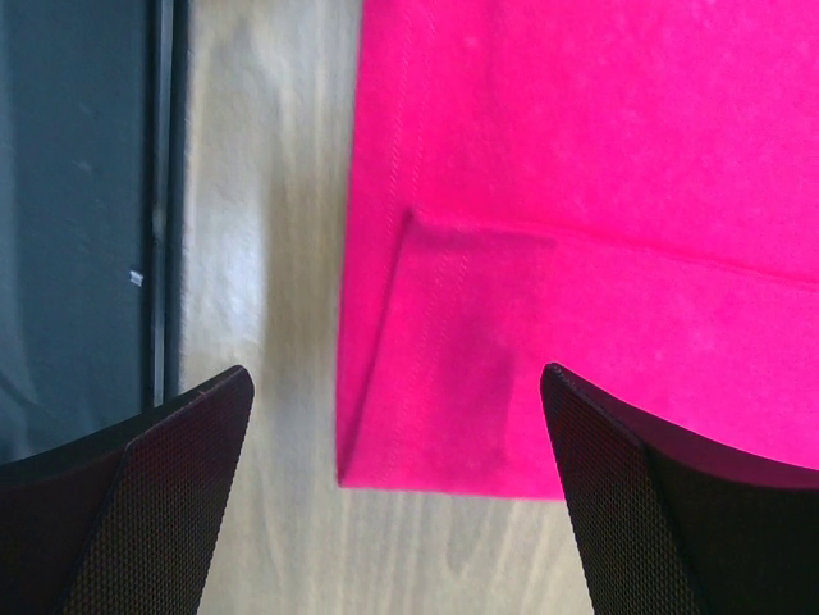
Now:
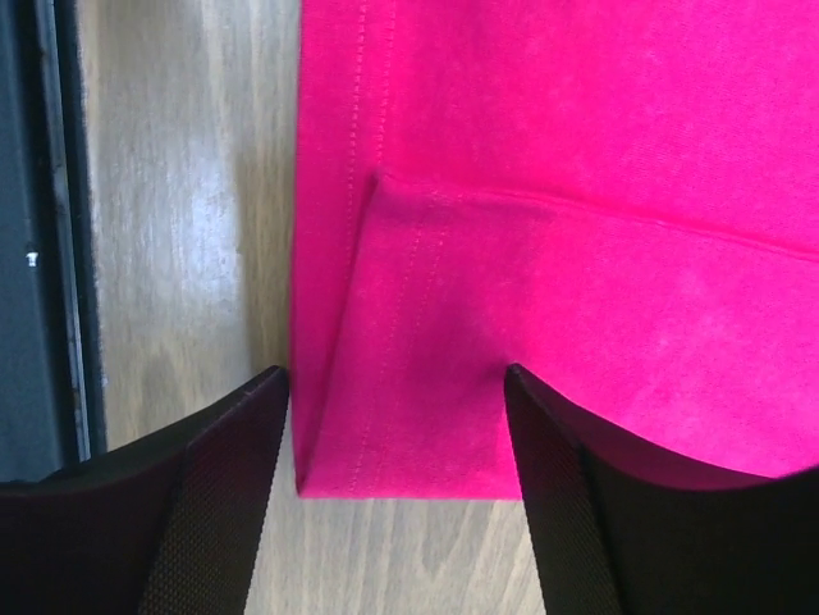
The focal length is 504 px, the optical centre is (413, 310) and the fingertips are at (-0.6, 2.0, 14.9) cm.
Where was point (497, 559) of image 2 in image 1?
[516, 562]
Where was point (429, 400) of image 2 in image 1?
[454, 402]
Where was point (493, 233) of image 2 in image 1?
[507, 258]
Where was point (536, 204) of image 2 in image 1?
[543, 234]
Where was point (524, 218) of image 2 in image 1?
[532, 245]
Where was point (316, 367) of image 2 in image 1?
[358, 370]
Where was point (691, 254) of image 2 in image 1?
[679, 278]
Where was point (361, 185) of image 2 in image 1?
[399, 218]
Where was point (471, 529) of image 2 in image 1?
[492, 531]
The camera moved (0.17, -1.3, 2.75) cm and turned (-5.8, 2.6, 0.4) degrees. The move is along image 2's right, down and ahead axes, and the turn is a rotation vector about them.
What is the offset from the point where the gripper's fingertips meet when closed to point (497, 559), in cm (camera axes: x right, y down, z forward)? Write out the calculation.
Same point in image 1: (516, 562)
Lens distortion: small
Corrected for the turn = (516, 562) rotated by (5.8, -2.6, -0.4) degrees = (490, 499)
Disparity in y = 499 − 559 = -60 px
Pixels from centre = 499 − 310 = 189 px
Depth = (focal length × move down − pixels from centre × move ahead) ÷ disparity = (504 × (-1.3) − 189 × 2.75) ÷ (-60) = (-655.2 − 519.75) ÷ (-60) = -1174.95 ÷ (-60) = 19.6 cm
Right of the camera = (x − centre x) × depth ÷ focal length = (497 − 413) × 19.6 ÷ 504 = 3.3 cm
Down from the camera = (y − centre y) × depth ÷ focal length = (559 − 310) × 19.6 ÷ 504 = 9.7 cm
Offset = (right, down, depth) − fingertips = (3.3, 9.7, 19.6) − (-0.6, 2.0, 14.9) = (3.9, 7.7, 4.7) cm
Is that point where the fingertips would close? no
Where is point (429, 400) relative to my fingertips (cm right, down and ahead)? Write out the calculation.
Same point in image 1: (454, 402)
Lens distortion: small
Corrected for the turn = (454, 402) rotated by (5.8, -2.6, -0.4) degrees = (431, 350)
Disparity in y = 350 − 400 = -50 px
Pixels from centre = 350 − 310 = 40 px
Depth = (focal length × move down − pixels from centre × move ahead) ÷ disparity = (504 × (-1.3) − 40 × 2.75) ÷ (-50) = (-655.2 − 110) ÷ (-50) = -765.2 ÷ (-50) = 15.3 cm
Right of the camera = (x − centre x) × depth ÷ focal length = (429 − 413) × 15.3 ÷ 504 = 0.5 cm
Down from the camera = (y − centre y) × depth ÷ focal length = (400 − 310) × 15.3 ÷ 504 = 2.7 cm
Offset = (right, down, depth) − fingertips = (0.5, 2.7, 15.3) − (-0.6, 2.0, 14.9) = (1.1, 0.7, 0.4) cm
Is that point where the fingertips would close? yes
